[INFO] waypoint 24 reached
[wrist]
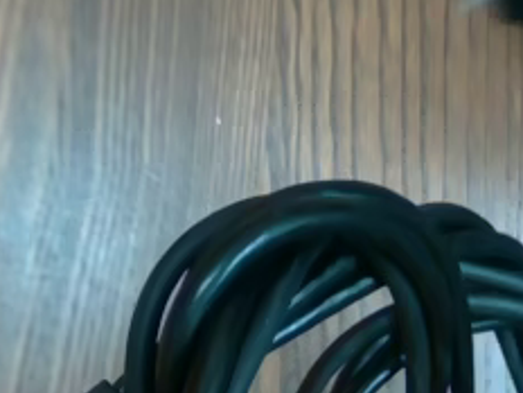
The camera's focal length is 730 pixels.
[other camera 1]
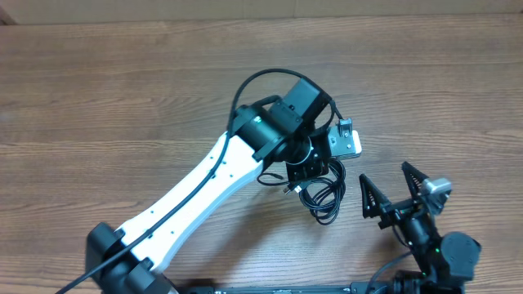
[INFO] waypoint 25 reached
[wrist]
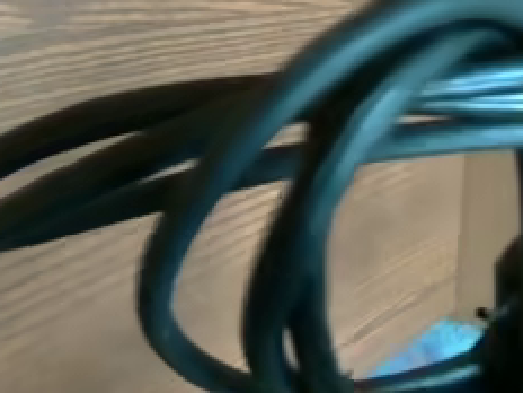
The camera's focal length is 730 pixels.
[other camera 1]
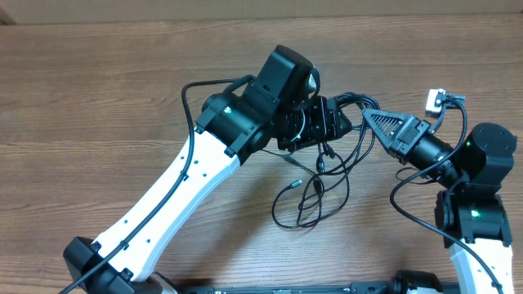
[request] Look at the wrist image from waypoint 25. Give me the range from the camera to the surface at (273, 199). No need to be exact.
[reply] Maybe 22 inches.
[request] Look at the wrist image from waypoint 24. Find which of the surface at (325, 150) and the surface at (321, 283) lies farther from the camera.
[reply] The surface at (325, 150) is further away.
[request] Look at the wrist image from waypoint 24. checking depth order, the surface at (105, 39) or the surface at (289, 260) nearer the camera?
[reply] Closer: the surface at (289, 260)
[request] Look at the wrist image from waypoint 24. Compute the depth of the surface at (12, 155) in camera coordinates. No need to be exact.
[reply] 12 inches.
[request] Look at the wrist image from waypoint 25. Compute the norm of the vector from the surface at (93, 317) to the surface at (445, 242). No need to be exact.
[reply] Around 19 inches, point to point.
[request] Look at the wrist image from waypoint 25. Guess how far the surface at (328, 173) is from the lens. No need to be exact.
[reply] Roughly 3 inches.
